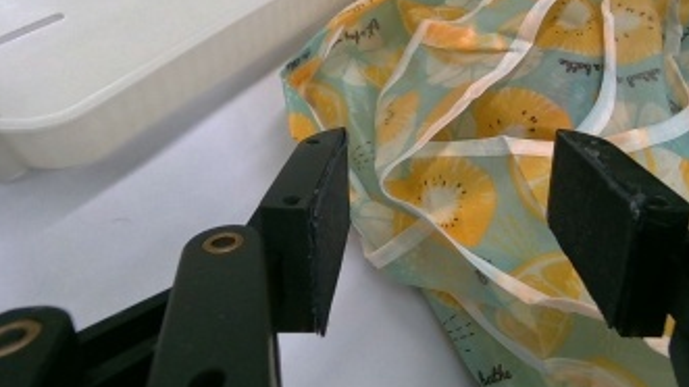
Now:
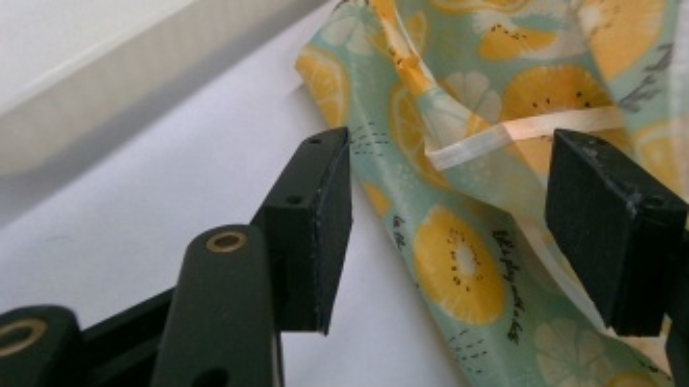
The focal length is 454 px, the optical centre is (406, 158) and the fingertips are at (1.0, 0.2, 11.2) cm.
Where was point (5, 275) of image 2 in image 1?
[78, 250]
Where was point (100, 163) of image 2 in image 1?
[155, 157]
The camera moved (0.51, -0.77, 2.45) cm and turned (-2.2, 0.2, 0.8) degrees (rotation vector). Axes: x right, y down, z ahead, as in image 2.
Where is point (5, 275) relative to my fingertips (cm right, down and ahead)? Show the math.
In image 1: (78, 250)
Lens distortion: small
Corrected for the turn = (78, 250) rotated by (2.2, -0.2, -0.8) degrees = (79, 237)
Parallax in x = 79 - 5 = 74 px
Pixels from centre = 79 - 406 = -327 px
Depth = (focal length * move right - pixels from centre * move ahead) / parallax = (454 * 0.51 - (-327) * 2.45) / 74 = (231.54 - (-801.15)) / 74 = 1032.69 / 74 = 14.0 cm
Right of the camera = (x - centre x) * depth / focal length = (5 - 406) * 14.0 / 454 = -12.4 cm
Down from the camera = (y - centre y) * depth / focal length = (275 - 158) * 14.0 / 454 = 3.6 cm
From the fingertips = (right, down, depth) - fingertips = (-12.4, 3.6, 14.0) - (1.0, 0.2, 11.2) = (-13.4, 3.4, 2.8) cm
If I closed now, would that point be between the fingertips? no
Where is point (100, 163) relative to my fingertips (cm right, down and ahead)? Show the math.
In image 1: (155, 157)
Lens distortion: small
Corrected for the turn = (155, 157) rotated by (2.2, -0.2, -0.8) degrees = (153, 143)
Parallax in x = 153 - 100 = 53 px
Pixels from centre = 153 - 406 = -253 px
Depth = (focal length * move right - pixels from centre * move ahead) / parallax = (454 * 0.51 - (-253) * 2.45) / 53 = (231.54 - (-619.85)) / 53 = 851.39 / 53 = 16.1 cm
Right of the camera ≈ -11.0 cm
Down from the camera ≈ 0.2 cm
From the fingertips = (right, down, depth) - fingertips = (-11.0, 0.2, 16.1) - (1.0, 0.2, 11.2) = (-12.0, 0.0, 4.9) cm
If I closed now, would that point be between the fingertips? no
